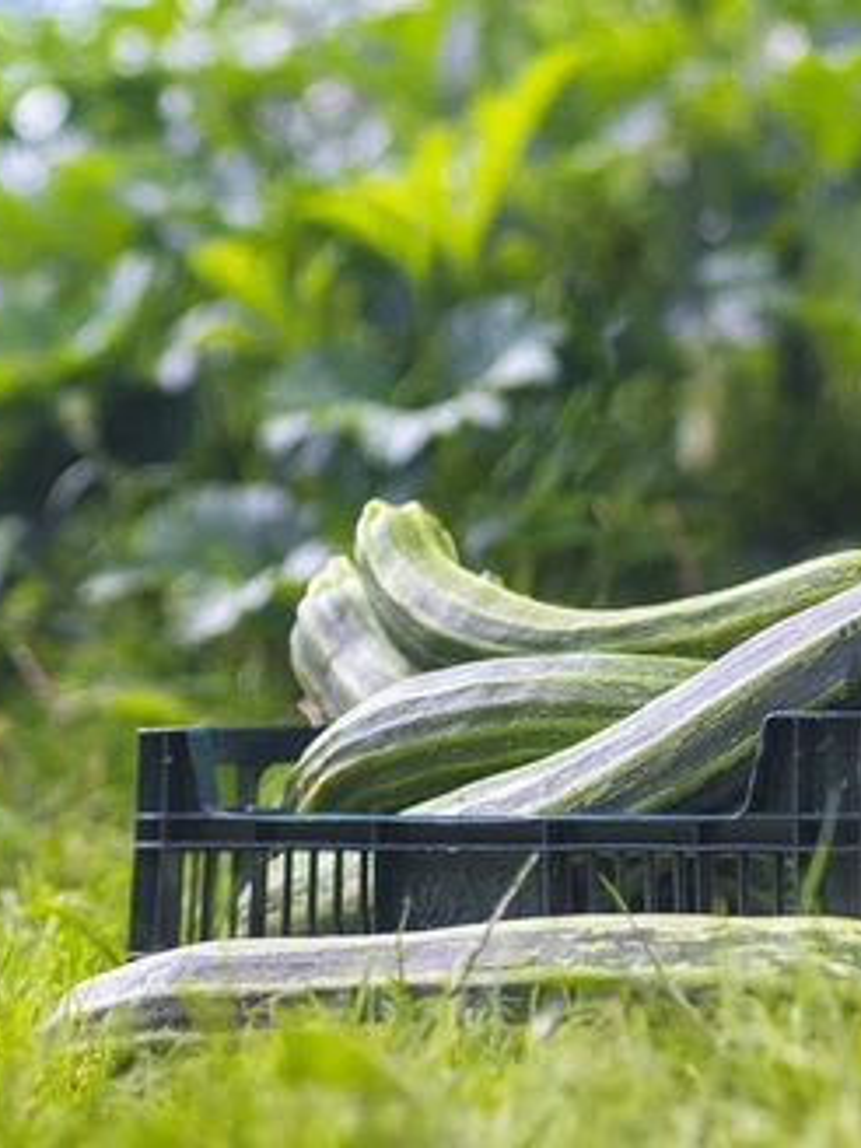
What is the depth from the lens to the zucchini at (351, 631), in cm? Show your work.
Edges: (330, 558), (401, 680)
True span across the view ≈ 17.4 cm
Apparent span = sqrt((401 - 330)^2 + (680 - 558)^2) = 141 px
Focal length ≈ 2210 px
Depth = focal length * true span / apparent span = 2210 * 17.4 / 141 = 272.7 cm
